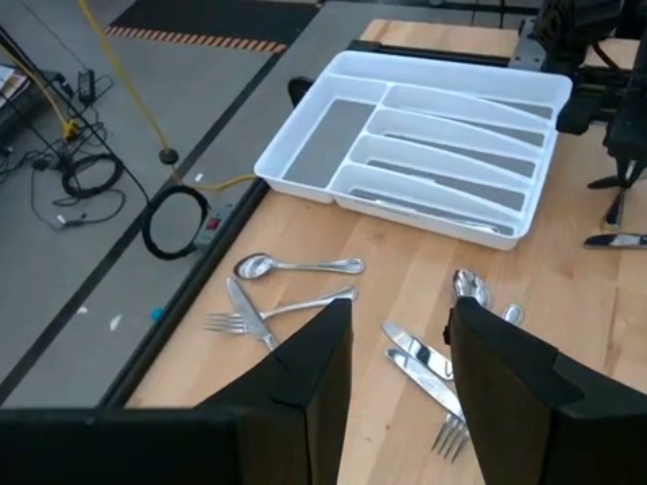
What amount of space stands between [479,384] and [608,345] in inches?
17.70

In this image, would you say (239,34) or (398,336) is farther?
(239,34)

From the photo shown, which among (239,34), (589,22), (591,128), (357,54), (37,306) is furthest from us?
(239,34)

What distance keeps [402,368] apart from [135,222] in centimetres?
176.9

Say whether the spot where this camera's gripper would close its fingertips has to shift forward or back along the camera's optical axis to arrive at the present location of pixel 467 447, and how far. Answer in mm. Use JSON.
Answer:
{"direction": "forward", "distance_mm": 305}

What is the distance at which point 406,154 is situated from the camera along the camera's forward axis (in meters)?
0.620

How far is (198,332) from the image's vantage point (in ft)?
1.849

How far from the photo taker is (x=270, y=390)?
63 mm

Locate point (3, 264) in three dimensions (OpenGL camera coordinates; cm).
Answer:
(-139.9, -9.9, -203.8)

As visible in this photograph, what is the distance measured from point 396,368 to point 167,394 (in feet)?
0.886

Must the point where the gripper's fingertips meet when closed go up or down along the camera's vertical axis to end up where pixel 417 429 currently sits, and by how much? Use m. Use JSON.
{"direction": "down", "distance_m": 0.170}

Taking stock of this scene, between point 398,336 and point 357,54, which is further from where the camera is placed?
point 357,54

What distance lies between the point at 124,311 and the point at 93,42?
82.37 inches

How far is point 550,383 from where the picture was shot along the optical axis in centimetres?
6.2

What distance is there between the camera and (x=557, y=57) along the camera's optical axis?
0.599m

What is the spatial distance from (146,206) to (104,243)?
230mm

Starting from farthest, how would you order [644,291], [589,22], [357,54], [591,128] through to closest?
[357,54]
[591,128]
[589,22]
[644,291]

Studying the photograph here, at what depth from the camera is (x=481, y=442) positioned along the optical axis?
81mm

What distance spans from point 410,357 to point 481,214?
8.20 inches

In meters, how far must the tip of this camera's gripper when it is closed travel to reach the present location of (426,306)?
0.416

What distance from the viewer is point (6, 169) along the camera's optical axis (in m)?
2.412

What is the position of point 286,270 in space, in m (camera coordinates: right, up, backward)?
(-0.047, -0.037, -0.586)

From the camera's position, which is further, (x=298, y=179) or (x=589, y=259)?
(x=298, y=179)

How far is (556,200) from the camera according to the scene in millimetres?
546

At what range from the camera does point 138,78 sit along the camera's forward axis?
2.620m

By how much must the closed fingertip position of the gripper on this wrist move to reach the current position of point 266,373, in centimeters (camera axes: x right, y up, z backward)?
(-2.9, 0.0, 4.0)

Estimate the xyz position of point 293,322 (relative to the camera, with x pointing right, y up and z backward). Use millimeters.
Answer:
(-36, -98, -539)
